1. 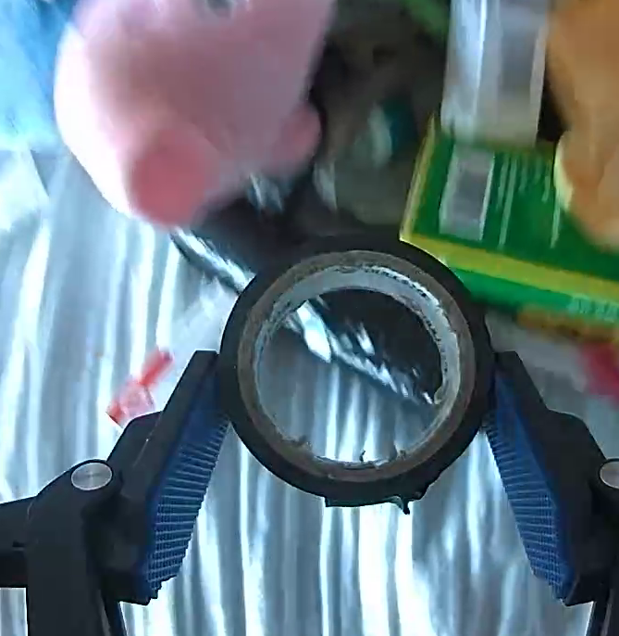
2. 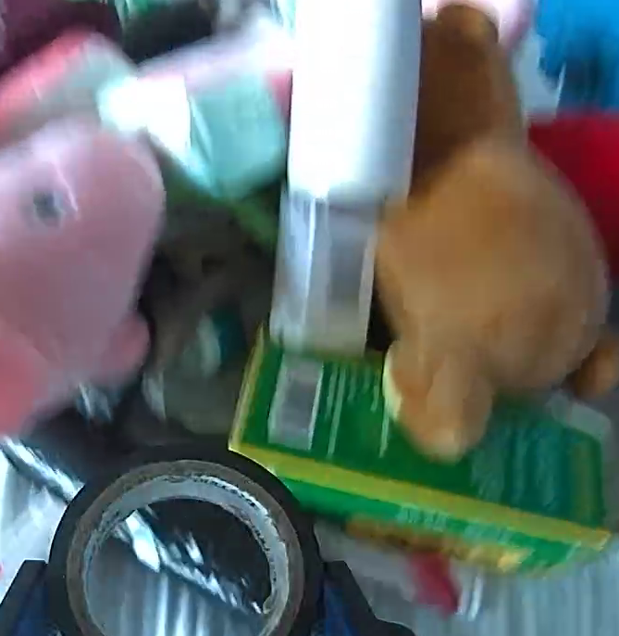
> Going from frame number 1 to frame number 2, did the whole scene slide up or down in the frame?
Down.
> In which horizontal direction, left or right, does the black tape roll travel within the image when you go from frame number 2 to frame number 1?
Right.
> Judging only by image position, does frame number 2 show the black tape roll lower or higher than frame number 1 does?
Lower.
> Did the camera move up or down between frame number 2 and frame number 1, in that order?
Down.
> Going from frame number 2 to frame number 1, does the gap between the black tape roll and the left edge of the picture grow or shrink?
Grow.
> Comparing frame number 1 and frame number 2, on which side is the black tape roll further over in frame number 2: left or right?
Left.
